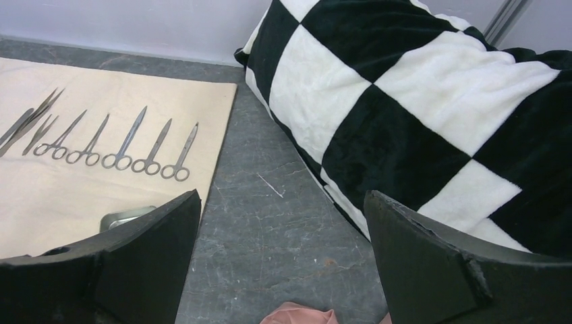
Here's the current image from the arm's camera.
Sideways move to line up with the checkered pillow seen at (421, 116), please. Round it. Spell it out. right: sixteen centimetres
Let me know the depth of the checkered pillow. Round it. Spell it out. thirty-three centimetres
